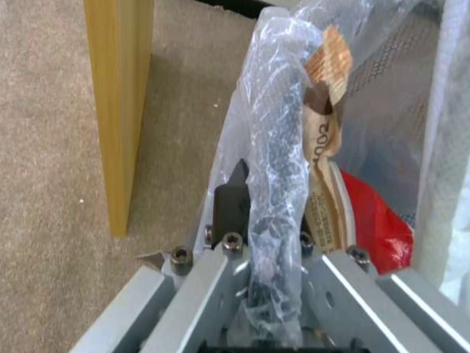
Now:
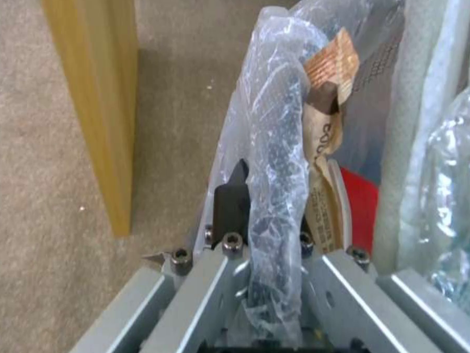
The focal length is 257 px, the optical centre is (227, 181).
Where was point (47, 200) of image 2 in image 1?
[47, 186]
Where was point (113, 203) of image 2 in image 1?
[115, 203]
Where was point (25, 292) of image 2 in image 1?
[17, 274]
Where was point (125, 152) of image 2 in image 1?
[131, 155]
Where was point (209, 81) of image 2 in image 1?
[216, 99]
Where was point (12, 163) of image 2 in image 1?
[17, 143]
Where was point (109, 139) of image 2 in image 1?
[122, 144]
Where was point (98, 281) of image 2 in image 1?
[90, 275]
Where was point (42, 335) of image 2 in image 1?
[29, 320]
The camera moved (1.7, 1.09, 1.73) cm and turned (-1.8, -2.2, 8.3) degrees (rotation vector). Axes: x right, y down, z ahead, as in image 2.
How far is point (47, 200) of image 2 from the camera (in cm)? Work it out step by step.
Same point in image 1: (47, 186)
Lens distortion: small
Corrected for the turn = (47, 186) rotated by (1.8, 2.2, -8.3) degrees = (64, 202)
Shift in x = 64 - 47 = 17 px
Pixels from centre = 64 - 227 = -163 px
Depth = (focal length * move right - pixels from centre * move ahead) / shift = (257 * 1.7 - (-163) * 1.73) / 17 = (436.9 - (-281.99)) / 17 = 718.89 / 17 = 42.3 cm
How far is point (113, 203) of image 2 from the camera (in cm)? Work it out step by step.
Same point in image 1: (115, 203)
Lens distortion: small, but non-square pixels can throw off triangulation
Depth by eye: about 35.3 cm
